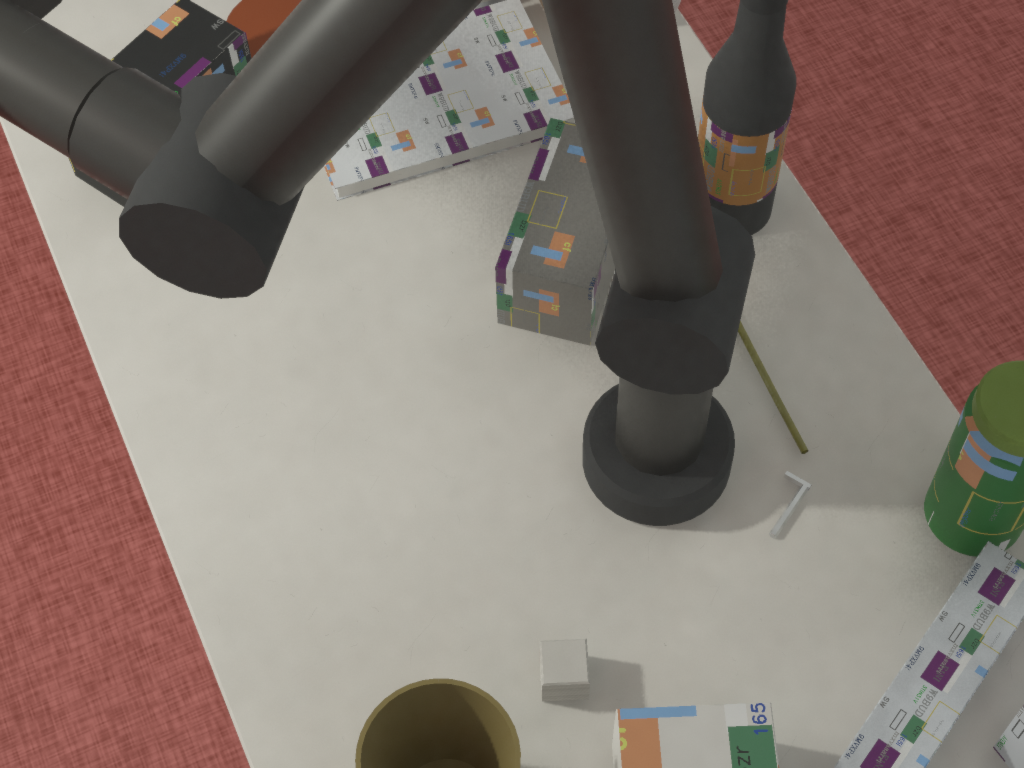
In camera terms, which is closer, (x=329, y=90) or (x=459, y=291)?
(x=329, y=90)

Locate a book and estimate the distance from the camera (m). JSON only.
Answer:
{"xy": [458, 105], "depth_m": 1.247}

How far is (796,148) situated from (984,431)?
1.138 metres

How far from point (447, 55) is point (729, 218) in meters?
0.417

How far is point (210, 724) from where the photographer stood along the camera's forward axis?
66.00 inches

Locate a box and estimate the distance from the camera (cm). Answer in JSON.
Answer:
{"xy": [555, 246], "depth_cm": 111.1}

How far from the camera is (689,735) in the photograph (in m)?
0.940

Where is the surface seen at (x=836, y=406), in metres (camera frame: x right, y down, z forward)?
(0.220, 0.015, 1.125)

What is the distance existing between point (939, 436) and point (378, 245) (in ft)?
1.366

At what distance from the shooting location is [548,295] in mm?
1114

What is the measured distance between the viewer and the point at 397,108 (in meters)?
1.246

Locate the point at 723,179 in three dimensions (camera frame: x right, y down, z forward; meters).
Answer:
(0.146, -0.141, 1.144)

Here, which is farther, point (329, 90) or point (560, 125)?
point (560, 125)

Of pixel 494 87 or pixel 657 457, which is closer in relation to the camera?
pixel 657 457

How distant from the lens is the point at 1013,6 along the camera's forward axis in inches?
85.02

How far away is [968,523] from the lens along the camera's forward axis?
3.372 feet

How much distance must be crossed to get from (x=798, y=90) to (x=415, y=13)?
1.459 metres

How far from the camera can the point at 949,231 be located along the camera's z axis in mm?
1976

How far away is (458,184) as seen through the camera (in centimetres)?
122.7
